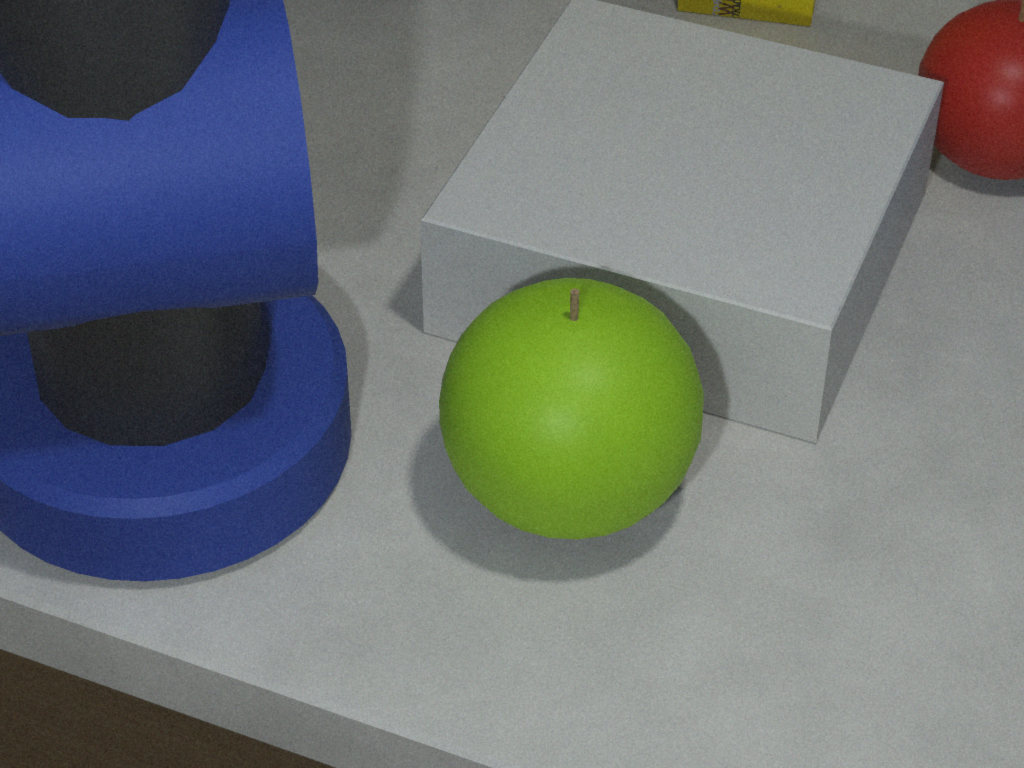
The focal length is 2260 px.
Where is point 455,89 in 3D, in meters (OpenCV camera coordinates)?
(-0.021, -0.109, 0.837)

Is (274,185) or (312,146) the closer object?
(274,185)

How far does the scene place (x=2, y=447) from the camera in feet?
2.146

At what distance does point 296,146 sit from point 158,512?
0.120m

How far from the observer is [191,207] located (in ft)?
1.926

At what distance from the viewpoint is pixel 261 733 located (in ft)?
2.145

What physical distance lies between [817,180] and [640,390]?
0.127 metres

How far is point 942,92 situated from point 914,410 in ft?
0.404

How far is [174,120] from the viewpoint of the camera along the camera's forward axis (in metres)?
0.582

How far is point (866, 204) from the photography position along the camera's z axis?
0.712m

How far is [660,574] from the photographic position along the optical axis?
2.186 feet

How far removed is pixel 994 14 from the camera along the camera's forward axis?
2.535ft

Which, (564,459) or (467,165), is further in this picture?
(467,165)

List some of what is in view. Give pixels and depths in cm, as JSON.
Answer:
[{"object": "box", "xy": [694, 198], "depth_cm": 71.4}]

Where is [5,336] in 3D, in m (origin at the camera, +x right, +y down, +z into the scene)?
(-0.154, -0.014, 0.688)

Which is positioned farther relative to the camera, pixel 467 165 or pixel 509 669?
pixel 467 165

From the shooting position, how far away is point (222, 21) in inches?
23.37

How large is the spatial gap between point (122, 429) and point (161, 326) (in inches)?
1.64
